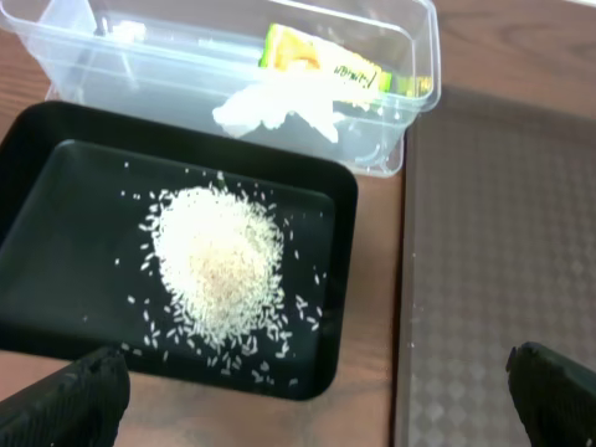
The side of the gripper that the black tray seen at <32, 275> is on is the left.
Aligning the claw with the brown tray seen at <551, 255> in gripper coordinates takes 223 mm right and 121 mm down.
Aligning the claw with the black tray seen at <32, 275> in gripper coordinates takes 210 mm left and 93 mm down.
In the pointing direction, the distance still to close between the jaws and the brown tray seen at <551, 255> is 258 mm.
